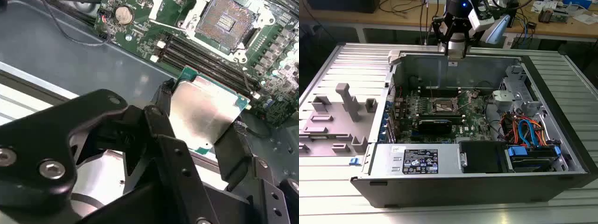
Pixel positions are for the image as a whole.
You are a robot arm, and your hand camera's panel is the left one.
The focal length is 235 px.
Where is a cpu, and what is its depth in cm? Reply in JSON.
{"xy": [202, 112], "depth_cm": 14.8}
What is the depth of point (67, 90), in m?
0.18
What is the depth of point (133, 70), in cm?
28.3
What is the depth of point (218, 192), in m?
0.09
